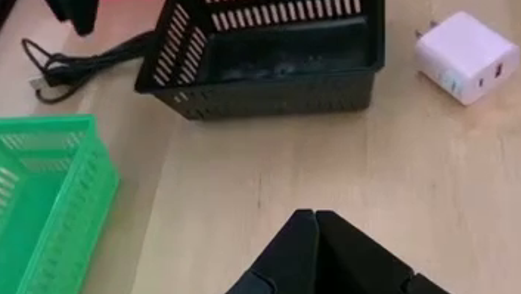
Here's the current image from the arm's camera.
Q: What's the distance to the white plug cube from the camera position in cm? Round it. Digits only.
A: 27
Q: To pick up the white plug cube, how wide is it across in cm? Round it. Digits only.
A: 5
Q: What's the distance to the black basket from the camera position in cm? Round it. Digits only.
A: 37
